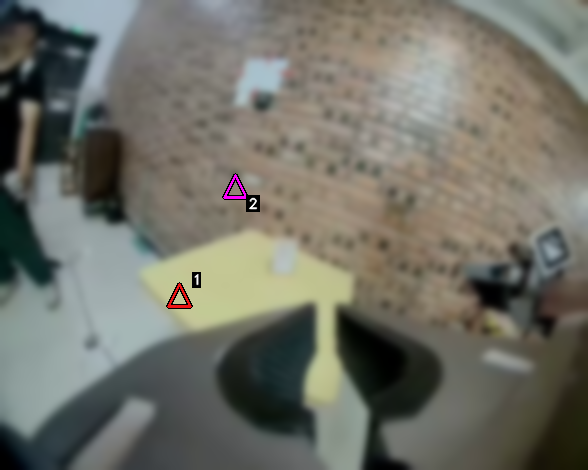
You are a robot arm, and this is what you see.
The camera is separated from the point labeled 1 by 42.1 centimetres.
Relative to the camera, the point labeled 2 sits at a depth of 94.3 centimetres.
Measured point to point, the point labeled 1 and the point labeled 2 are 67.9 centimetres apart.
